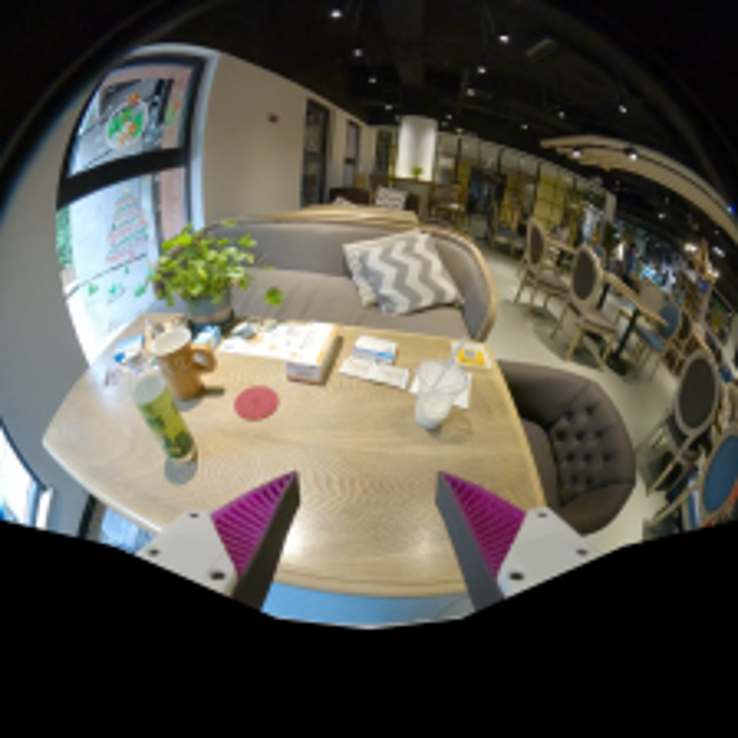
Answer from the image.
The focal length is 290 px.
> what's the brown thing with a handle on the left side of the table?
mug
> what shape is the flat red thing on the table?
round
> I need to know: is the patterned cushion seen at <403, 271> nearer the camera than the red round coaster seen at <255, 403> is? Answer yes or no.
no
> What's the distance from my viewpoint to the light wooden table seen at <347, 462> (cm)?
44.9
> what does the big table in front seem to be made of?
it looks like it's made of light wood.
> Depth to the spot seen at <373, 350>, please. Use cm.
66.0
